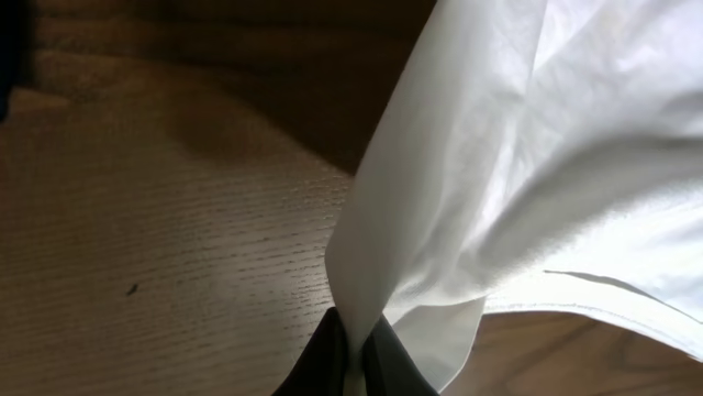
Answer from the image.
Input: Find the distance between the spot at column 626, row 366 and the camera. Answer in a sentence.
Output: The scene depth at the spot at column 626, row 366 is 264 mm.
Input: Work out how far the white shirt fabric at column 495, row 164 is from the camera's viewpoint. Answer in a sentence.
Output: The range from the camera to the white shirt fabric at column 495, row 164 is 171 mm.
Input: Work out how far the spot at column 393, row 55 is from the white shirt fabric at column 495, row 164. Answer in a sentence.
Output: The real-world distance between the spot at column 393, row 55 and the white shirt fabric at column 495, row 164 is approximately 71 mm.
